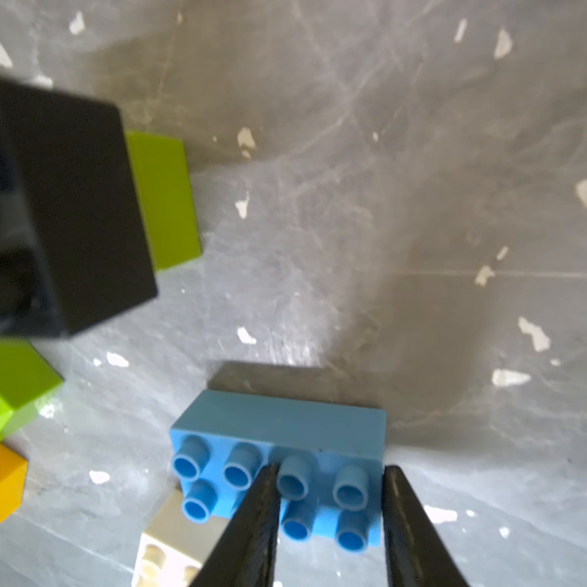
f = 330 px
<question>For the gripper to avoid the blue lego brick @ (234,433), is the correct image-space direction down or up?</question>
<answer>down</answer>
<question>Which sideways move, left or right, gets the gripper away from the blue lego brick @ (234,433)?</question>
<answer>right</answer>
